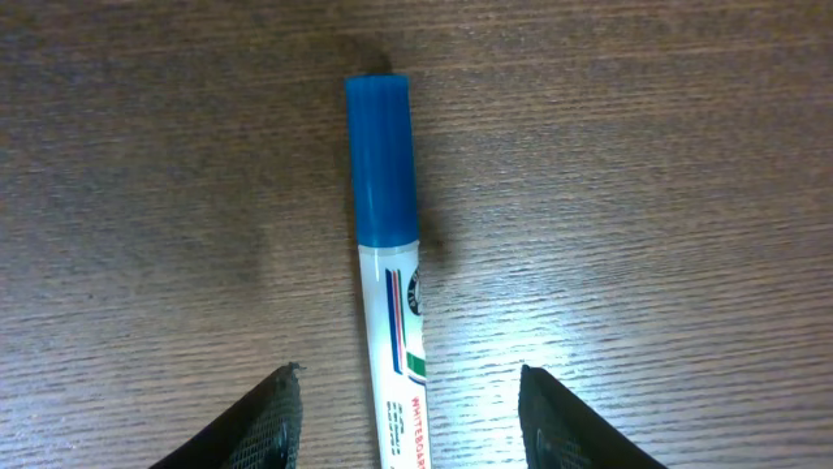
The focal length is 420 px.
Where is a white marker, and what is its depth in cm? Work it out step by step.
Location: (378, 91)
Endpoints: (361, 274), (418, 270)
Size in pixels = √((418 − 361)² + (274 − 270)²) = 57 px
Real size ≈ 1.4 cm
Distance from the camera = focal length × real size / size in pixels = 420 × 1.4 / 57 = 10.3 cm
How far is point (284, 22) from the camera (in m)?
0.10
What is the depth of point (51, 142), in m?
0.10
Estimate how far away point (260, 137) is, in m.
0.11
